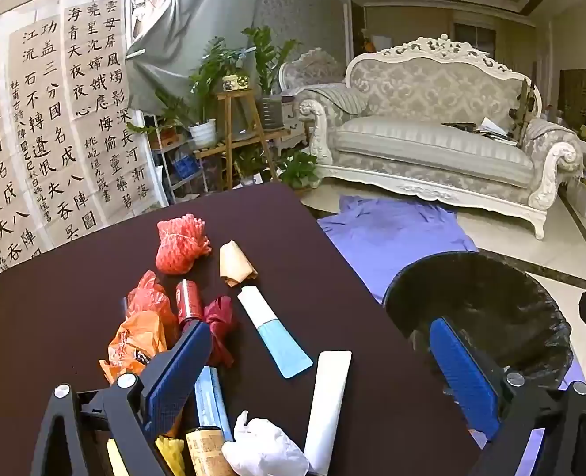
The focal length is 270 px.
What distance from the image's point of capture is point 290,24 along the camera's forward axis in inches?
103.56

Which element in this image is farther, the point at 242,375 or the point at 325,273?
the point at 325,273

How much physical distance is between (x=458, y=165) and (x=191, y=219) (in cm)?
144.4

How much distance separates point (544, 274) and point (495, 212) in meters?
0.592

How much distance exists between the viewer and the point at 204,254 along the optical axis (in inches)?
11.84

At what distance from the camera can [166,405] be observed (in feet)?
0.214

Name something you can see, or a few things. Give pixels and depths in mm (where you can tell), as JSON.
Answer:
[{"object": "dark counter", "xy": [73, 295]}, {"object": "red net ball", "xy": [180, 245]}, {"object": "crumpled white tissue", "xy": [263, 447], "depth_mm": 105}, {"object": "brown bottle", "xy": [215, 467], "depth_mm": 103}, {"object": "white tube", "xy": [328, 409], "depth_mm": 140}]

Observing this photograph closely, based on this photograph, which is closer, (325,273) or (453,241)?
(325,273)

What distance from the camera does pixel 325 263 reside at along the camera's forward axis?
273 mm

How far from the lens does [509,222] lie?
1.295 m

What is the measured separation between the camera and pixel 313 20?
2.928 metres

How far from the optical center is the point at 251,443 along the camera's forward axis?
108 millimetres

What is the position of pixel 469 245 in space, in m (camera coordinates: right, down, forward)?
(0.886, 0.033, 1.154)

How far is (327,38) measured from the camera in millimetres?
3312

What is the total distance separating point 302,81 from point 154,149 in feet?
7.316

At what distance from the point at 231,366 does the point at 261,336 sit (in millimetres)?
34

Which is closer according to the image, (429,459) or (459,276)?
(429,459)

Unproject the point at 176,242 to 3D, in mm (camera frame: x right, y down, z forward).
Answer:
(-122, 4, 263)
